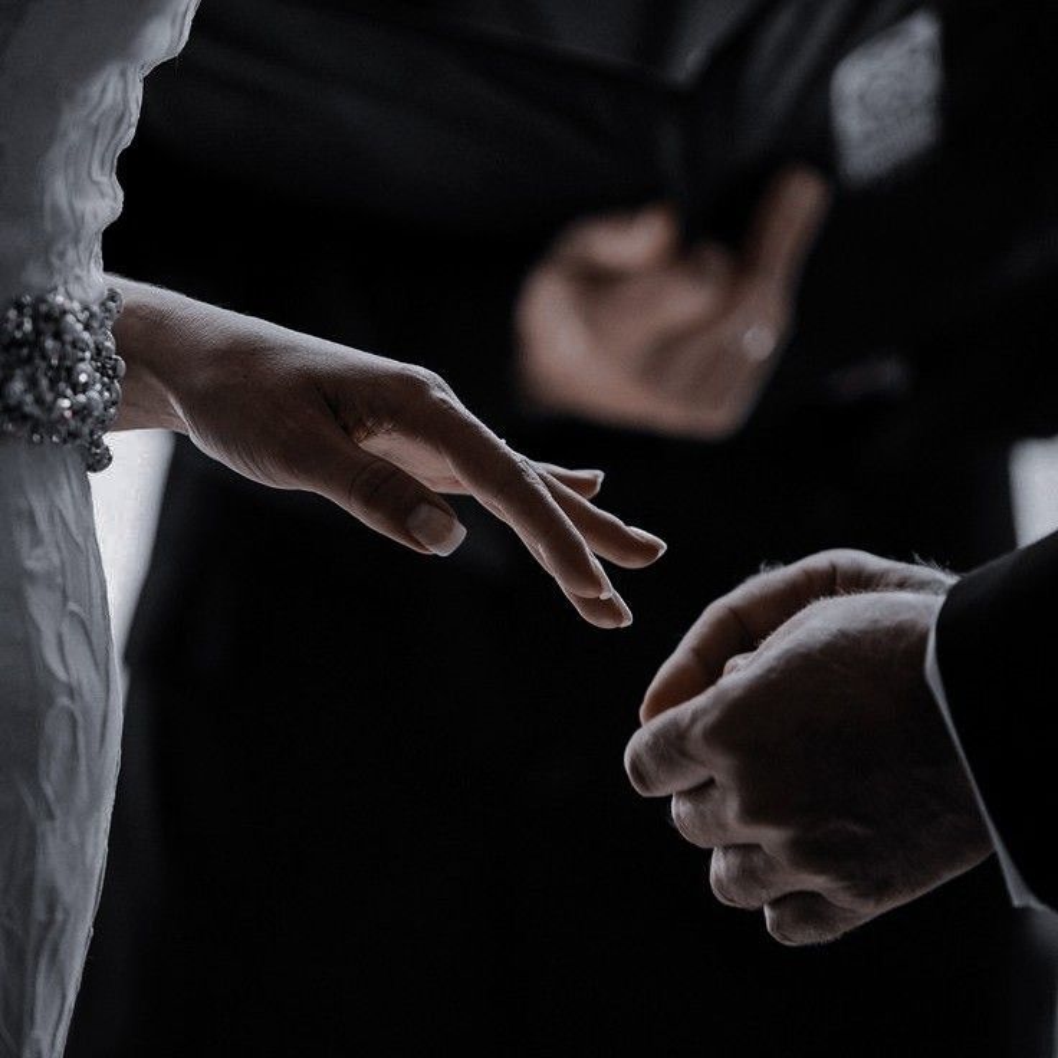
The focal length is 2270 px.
Tell me the distance between the camera and the white shirt cuff located at [1001, 848]. I need it in m. Answer in a sentence. Answer: The distance between the lens and the white shirt cuff located at [1001, 848] is 0.700 m.
